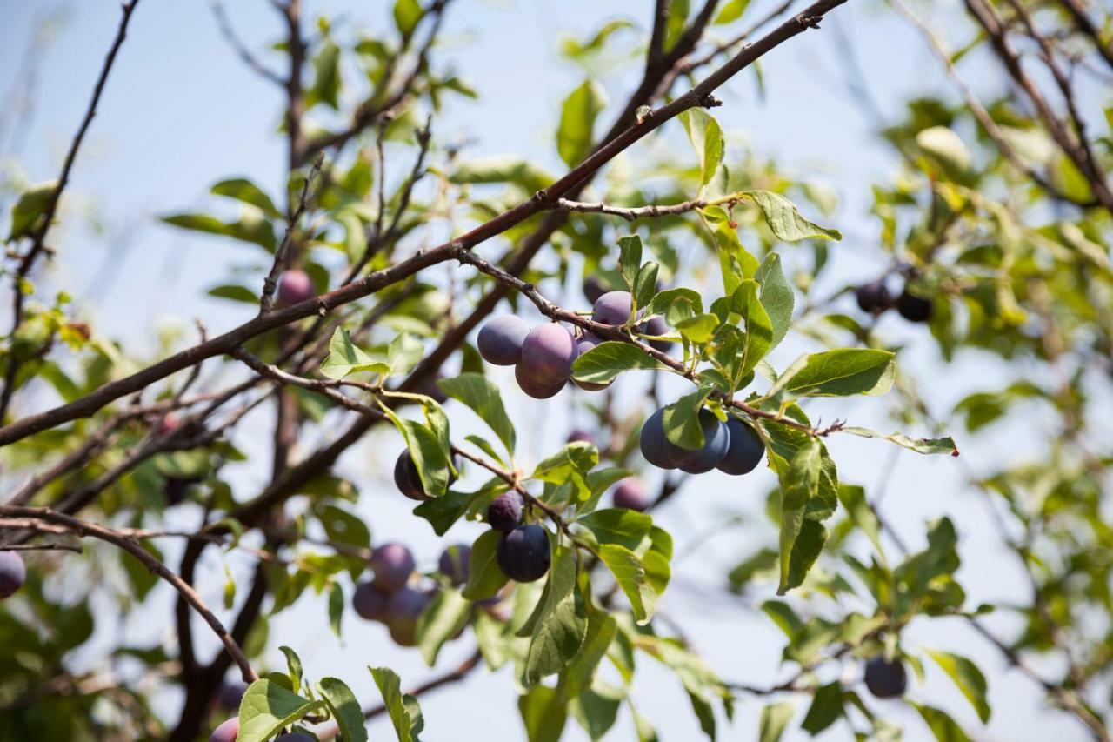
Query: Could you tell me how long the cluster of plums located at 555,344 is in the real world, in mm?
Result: 85 millimetres
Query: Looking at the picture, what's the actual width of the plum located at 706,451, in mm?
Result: 28 millimetres
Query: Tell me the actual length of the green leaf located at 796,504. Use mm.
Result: 66 millimetres
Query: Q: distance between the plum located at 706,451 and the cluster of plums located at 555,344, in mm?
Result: 86 millimetres
